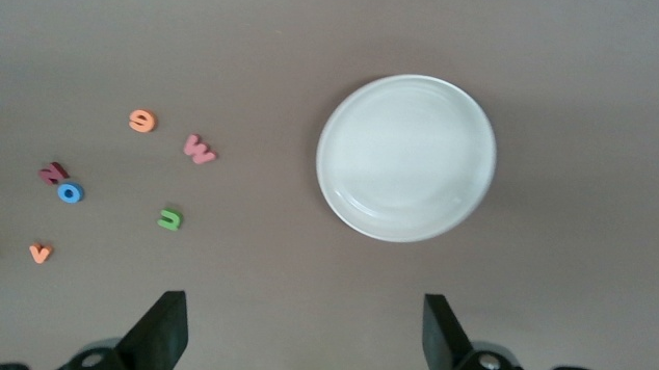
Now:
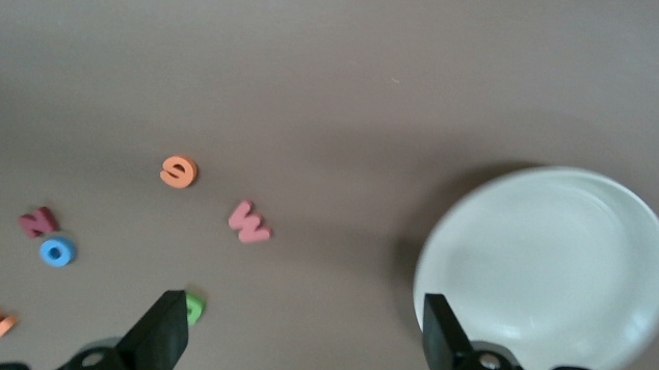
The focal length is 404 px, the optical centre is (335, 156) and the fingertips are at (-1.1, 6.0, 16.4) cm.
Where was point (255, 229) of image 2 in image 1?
[204, 153]
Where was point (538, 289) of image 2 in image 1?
[406, 169]
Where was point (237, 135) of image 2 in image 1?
[177, 88]
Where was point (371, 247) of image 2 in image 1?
[286, 154]
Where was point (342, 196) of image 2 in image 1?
[259, 120]
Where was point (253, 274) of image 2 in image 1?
[209, 187]
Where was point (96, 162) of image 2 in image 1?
[83, 124]
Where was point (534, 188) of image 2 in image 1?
[388, 93]
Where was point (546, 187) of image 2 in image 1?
[395, 91]
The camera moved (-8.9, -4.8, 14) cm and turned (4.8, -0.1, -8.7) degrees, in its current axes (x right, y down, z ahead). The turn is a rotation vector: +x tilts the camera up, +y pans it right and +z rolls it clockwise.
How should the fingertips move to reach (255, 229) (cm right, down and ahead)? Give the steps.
Match in image 1: (204, 153)
Lens distortion: small
Corrected for the turn = (204, 153) rotated by (-4.8, 0.1, 8.7) degrees = (204, 167)
Disparity in y = 167 - 229 = -62 px
Pixels from centre = 167 - 156 = 11 px
Depth = (focal length · move down - pixels from centre · move ahead) / disparity = (404 · (-4.8) - 11 · 14) / (-62) = (-1939.2 - 154) / (-62) = -2093.2 / (-62) = 33.8 cm
Right of the camera = (x - centre x) · depth / focal length = (255 - 335) · 33.8 / 404 = -6.7 cm
Down from the camera = (y - centre y) · depth / focal length = (229 - 156) · 33.8 / 404 = 6.1 cm
Offset = (right, down, depth) - fingertips = (-6.7, 6.1, 33.8) - (-1.1, 6.0, 16.4) = (-5.6, 0.1, 17.4) cm
Between the fingers? no
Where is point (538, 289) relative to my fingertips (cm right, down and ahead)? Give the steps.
Match in image 1: (406, 169)
Lens distortion: small
Corrected for the turn = (406, 169) rotated by (-4.8, 0.1, 8.7) degrees = (402, 214)
Disparity in x = 402 - 538 = -136 px
Pixels from centre = 402 - 335 = 67 px
Depth = (focal length · move right - pixels from centre · move ahead) / disparity = (404 · (-8.9) - 67 · 14) / (-136) = (-3595.6 - 938) / (-136) = -4533.6 / (-136) = 33.3 cm
Right of the camera ≈ 16.9 cm
Down from the camera ≈ 11.1 cm
Offset = (right, down, depth) - fingertips = (16.9, 11.1, 33.3) - (-1.1, 6.0, 16.4) = (18.0, 5.1, 16.9) cm
Between the fingers? no
